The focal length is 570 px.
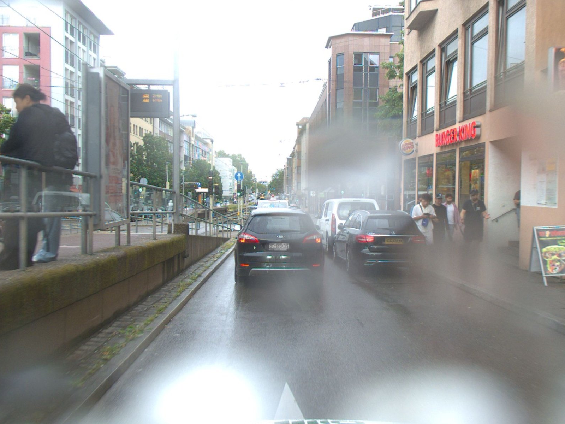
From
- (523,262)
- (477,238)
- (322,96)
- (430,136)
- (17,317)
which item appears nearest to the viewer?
(17,317)

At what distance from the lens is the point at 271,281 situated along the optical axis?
34.5 ft

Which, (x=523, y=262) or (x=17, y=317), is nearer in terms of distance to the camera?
(x=17, y=317)

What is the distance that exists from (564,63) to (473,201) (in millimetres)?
4950

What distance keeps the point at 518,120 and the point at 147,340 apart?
10.3 meters

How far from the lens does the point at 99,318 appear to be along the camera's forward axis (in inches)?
252

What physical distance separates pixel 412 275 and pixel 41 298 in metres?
9.70

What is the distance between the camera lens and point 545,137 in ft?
38.9

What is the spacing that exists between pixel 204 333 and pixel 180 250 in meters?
4.51

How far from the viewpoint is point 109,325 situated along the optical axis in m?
6.71

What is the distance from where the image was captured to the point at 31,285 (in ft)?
14.4

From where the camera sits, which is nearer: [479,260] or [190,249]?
[190,249]

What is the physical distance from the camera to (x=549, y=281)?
33.4 feet

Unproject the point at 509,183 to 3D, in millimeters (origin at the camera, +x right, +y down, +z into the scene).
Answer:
(5941, -717, 14880)

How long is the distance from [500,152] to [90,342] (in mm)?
12050

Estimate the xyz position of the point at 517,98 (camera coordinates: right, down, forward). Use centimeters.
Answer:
(559, -258, 1347)

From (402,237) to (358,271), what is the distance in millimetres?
1295

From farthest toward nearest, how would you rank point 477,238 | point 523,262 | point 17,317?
point 477,238, point 523,262, point 17,317

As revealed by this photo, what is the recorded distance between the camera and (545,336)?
698 centimetres

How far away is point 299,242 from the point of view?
10643mm

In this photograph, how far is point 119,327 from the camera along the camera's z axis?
22.1ft

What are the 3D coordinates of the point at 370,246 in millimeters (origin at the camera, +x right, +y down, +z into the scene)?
(1960, 737, 12693)

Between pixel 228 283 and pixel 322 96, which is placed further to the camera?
pixel 322 96
